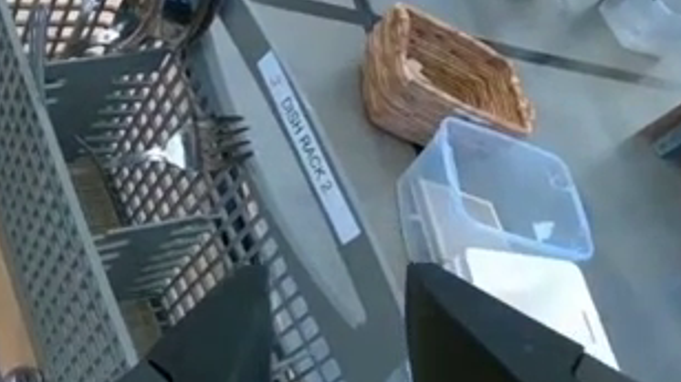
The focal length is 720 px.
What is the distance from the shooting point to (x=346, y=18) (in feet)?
7.60

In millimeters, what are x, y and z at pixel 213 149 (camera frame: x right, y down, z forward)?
(-63, -21, 351)

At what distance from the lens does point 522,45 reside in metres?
2.87

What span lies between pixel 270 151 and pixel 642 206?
2.58m

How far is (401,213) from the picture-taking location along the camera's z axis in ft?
6.31

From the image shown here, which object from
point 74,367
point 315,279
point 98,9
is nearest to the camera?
point 315,279

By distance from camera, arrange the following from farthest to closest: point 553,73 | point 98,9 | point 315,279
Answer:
point 553,73 → point 98,9 → point 315,279

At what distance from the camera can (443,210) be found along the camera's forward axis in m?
1.79

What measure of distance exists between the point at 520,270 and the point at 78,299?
1452 millimetres

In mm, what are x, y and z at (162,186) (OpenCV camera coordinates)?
(-105, -3, 415)

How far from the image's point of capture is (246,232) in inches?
13.46

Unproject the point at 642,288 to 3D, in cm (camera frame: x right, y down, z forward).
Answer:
(94.5, 30.7, 237.0)

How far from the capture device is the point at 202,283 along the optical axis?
0.40m

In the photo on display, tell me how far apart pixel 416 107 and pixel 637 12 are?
187.4 cm

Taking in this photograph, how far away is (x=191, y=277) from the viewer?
40.7 cm

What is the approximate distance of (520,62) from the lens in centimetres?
278.0

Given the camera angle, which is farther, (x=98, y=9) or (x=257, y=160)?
(x=98, y=9)

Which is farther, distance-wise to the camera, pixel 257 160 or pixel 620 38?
pixel 620 38

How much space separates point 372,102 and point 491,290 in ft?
2.23

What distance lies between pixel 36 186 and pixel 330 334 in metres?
0.17

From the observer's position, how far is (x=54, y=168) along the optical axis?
0.33 m

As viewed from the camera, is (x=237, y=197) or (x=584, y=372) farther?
(x=237, y=197)

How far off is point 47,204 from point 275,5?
1.89 m
